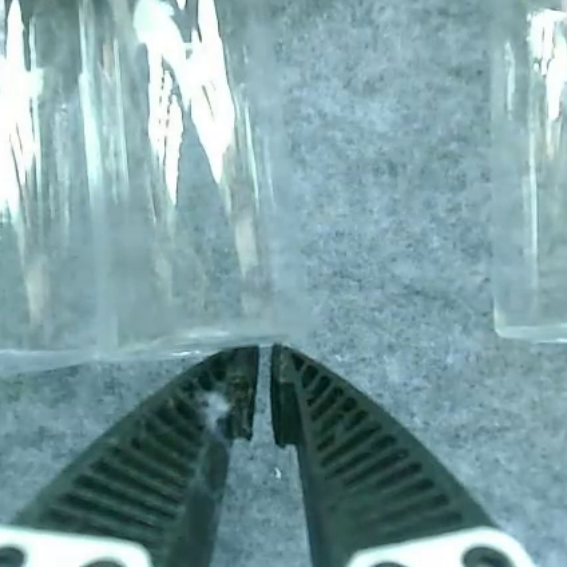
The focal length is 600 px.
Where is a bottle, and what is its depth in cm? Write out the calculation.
Pixel: (199, 269)
Edge pixels: (89, 145), (281, 126)
Size in the image = sqrt((281 - 89)^2 + (145 - 126)^2) = 193 px
True size: about 4.7 cm
Distance = focal length * true size / size in the image = 600 * 4.7 / 193 = 14.6 cm
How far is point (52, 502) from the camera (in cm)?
8.4
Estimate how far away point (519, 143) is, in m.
0.141
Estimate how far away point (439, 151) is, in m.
0.143
